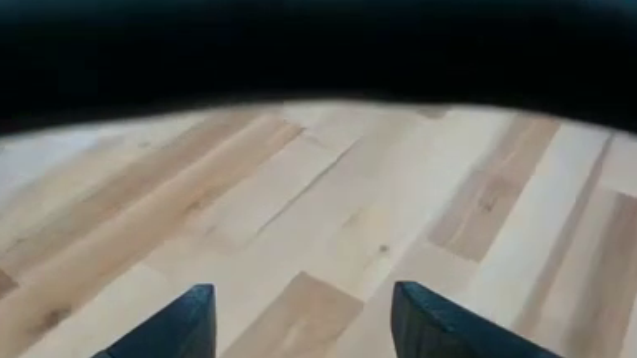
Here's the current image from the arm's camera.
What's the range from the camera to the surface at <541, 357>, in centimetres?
7.5 cm
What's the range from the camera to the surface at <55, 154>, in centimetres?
41.7 cm
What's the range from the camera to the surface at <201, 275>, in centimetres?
32.8 cm
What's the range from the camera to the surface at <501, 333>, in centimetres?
8.3 cm
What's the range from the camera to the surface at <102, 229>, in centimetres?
35.3 cm
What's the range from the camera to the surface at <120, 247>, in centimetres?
34.2 cm
